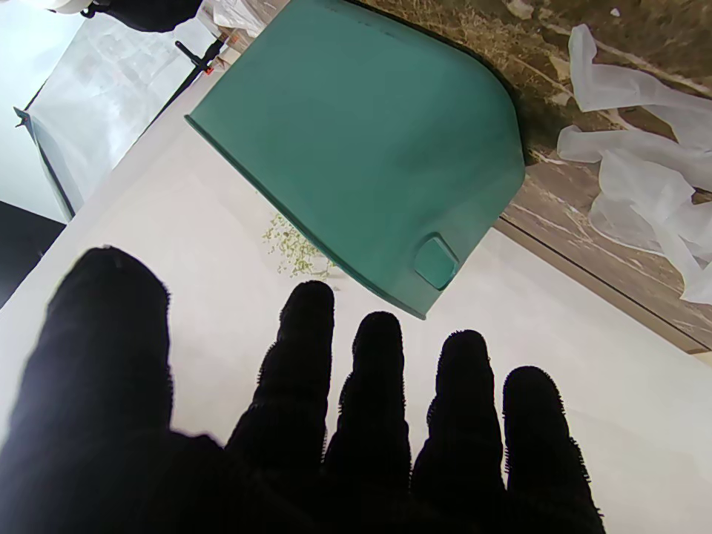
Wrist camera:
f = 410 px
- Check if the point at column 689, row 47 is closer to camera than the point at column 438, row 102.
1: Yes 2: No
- 1
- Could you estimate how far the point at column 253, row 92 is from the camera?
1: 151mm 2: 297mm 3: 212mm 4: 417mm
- 2
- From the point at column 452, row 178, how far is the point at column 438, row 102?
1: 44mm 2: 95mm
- 1
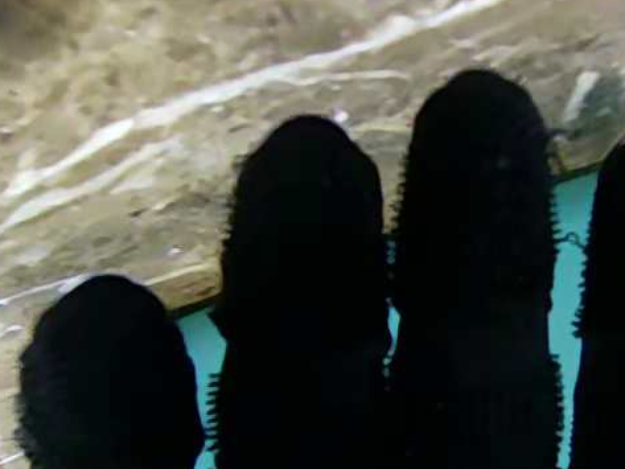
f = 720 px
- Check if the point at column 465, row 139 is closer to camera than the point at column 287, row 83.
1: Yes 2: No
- 1
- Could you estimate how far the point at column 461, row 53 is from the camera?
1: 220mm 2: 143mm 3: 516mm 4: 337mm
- 2
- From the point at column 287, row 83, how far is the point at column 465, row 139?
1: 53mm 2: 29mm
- 1
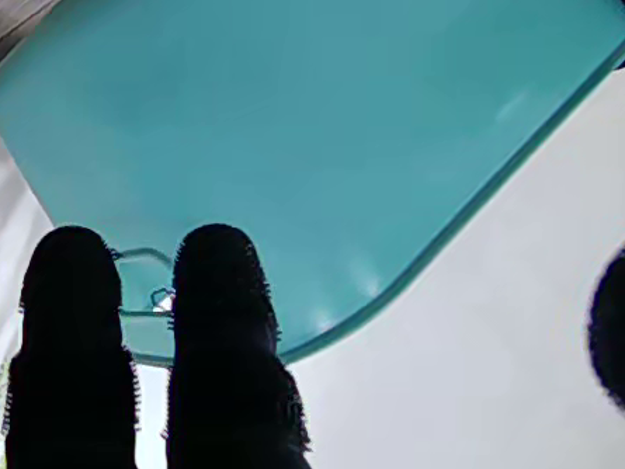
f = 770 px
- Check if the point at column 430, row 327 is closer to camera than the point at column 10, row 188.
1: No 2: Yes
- 1
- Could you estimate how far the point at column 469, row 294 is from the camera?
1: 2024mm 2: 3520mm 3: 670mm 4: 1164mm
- 3
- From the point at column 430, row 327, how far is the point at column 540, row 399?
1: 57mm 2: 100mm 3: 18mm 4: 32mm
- 2
